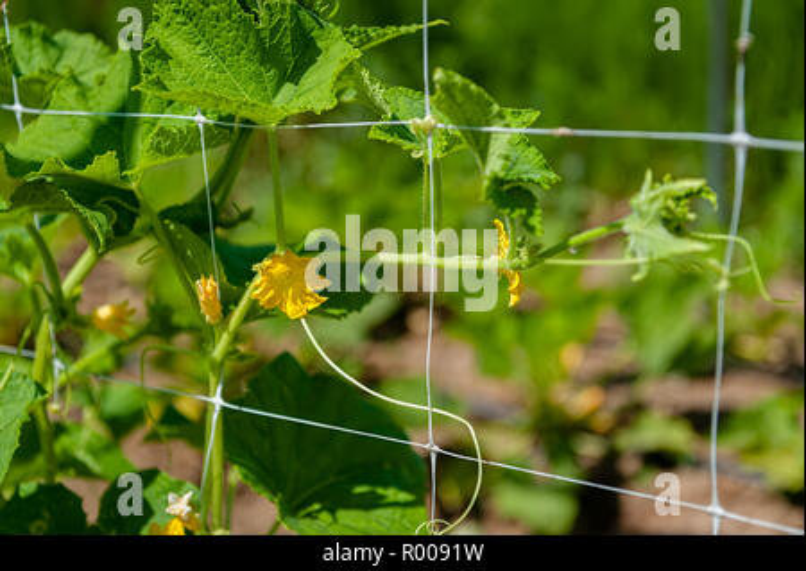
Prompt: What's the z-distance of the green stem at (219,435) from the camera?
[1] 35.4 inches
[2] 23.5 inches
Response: 1

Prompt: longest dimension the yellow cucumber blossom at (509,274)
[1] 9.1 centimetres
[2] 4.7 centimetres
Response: 2

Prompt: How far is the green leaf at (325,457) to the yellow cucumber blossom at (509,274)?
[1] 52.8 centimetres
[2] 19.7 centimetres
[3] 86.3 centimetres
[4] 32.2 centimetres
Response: 2

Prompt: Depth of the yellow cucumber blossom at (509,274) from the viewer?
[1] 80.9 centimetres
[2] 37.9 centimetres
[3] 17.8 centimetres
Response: 1

